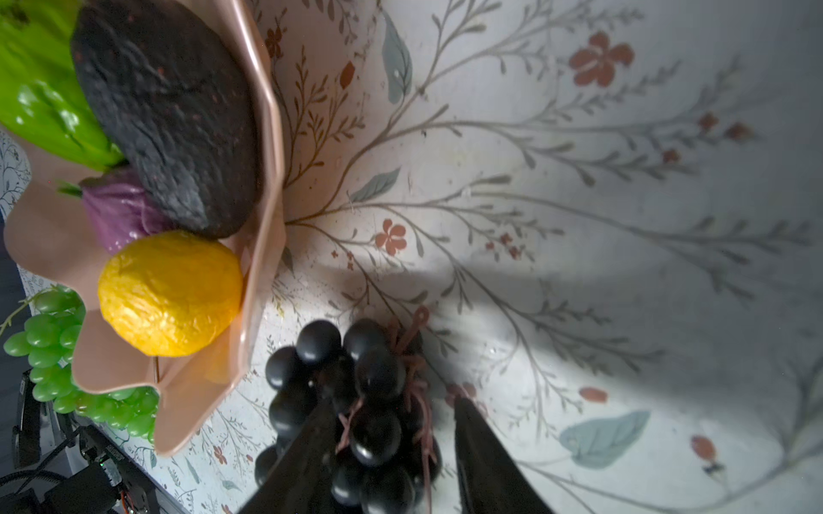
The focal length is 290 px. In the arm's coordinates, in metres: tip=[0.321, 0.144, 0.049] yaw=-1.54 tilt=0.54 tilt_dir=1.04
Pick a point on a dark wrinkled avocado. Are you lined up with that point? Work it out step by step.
Dark wrinkled avocado: at (164, 84)
Where the gripper would land: (440, 356)
Error right in the image ≈ -0.089 m
Error up in the image ≈ 0.103 m
Image right, in the arm's axes = (cos(yaw), sin(yaw)) = (cos(-1.54), sin(-1.54)) = (0.031, -1.000)
Image up, in the arm's axes = (-sin(yaw), cos(yaw)) = (1.000, 0.031)
Move = error right * image right + error up * image up = -0.089 * (0.031, -1.000) + 0.103 * (1.000, 0.031) = (0.100, 0.092) m
New position = tip + move = (0.321, 0.144) + (0.100, 0.092) = (0.421, 0.236) m
Distance to move = sqrt(0.100^2 + 0.092^2) = 0.136 m
Lined up (within 0.02 m)? 0.136 >= 0.02, so no
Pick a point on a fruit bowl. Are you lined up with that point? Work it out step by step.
Fruit bowl: at (104, 368)
Where the gripper would land: (440, 356)
Error right in the image ≈ -0.188 m
Error up in the image ≈ -0.029 m
Image right, in the arm's axes = (cos(yaw), sin(yaw)) = (cos(-1.54), sin(-1.54)) = (0.031, -1.000)
Image up, in the arm's axes = (-sin(yaw), cos(yaw)) = (1.000, 0.031)
Move = error right * image right + error up * image up = -0.188 * (0.031, -1.000) + (-0.029) * (1.000, 0.031) = (-0.035, 0.187) m
New position = tip + move = (0.321, 0.144) + (-0.035, 0.187) = (0.286, 0.331) m
Distance to move = sqrt((-0.035)^2 + 0.187^2) = 0.190 m
Lined up (within 0.02 m)? 0.190 >= 0.02, so no
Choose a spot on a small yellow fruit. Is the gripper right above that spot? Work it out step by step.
Small yellow fruit: at (169, 286)
Where the gripper would land: (440, 356)
Error right in the image ≈ -0.094 m
Error up in the image ≈ 0.033 m
Image right, in the arm's axes = (cos(yaw), sin(yaw)) = (cos(-1.54), sin(-1.54)) = (0.031, -1.000)
Image up, in the arm's axes = (-sin(yaw), cos(yaw)) = (1.000, 0.031)
Move = error right * image right + error up * image up = -0.094 * (0.031, -1.000) + 0.033 * (1.000, 0.031) = (0.030, 0.095) m
New position = tip + move = (0.321, 0.144) + (0.030, 0.095) = (0.351, 0.239) m
Distance to move = sqrt(0.030^2 + 0.095^2) = 0.100 m
Lined up (within 0.02 m)? 0.100 >= 0.02, so no
